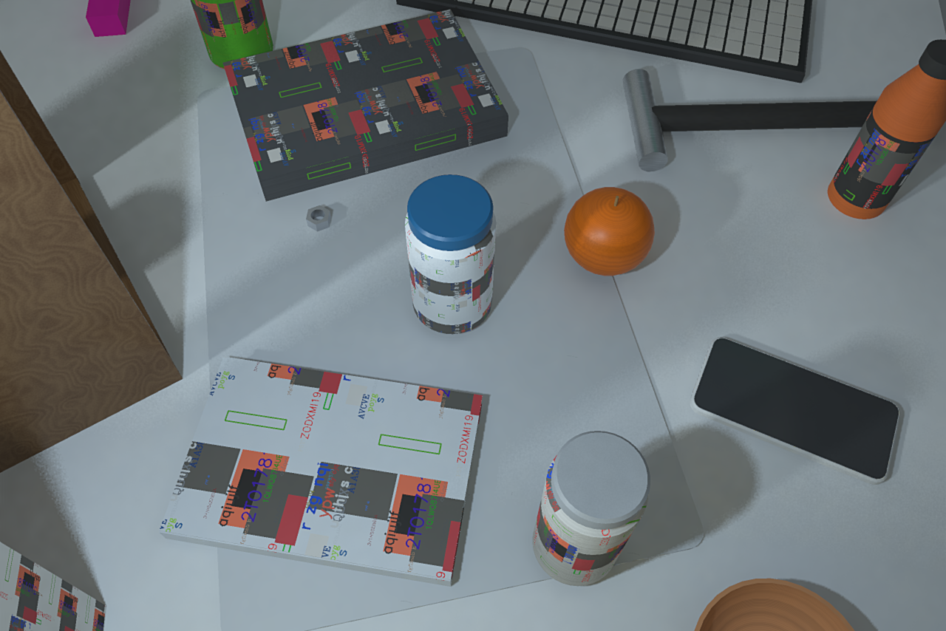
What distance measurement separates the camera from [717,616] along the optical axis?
1.771ft

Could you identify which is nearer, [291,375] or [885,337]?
[291,375]

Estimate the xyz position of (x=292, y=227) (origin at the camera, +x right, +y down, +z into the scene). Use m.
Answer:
(-0.161, -0.079, 0.727)

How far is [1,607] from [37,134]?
1.395 ft

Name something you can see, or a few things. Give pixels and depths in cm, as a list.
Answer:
- phone [797,410]: 63.1 cm
- jar [590,507]: 45.3 cm

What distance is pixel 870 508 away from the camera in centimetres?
59.9

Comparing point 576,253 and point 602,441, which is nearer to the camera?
point 602,441

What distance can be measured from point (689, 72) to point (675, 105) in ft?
0.263

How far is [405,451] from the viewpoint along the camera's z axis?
1.967ft

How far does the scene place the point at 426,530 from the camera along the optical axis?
56.8 centimetres

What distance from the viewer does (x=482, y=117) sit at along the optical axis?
0.762m

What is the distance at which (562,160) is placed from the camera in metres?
0.772

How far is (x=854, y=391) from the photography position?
2.100ft

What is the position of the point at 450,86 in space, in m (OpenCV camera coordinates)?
(-0.022, -0.220, 0.784)

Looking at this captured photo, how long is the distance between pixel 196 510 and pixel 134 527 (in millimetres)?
52

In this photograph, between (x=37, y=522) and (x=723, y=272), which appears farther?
(x=723, y=272)

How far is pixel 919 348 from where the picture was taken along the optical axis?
0.671 meters

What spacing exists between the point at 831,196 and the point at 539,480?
0.390 meters
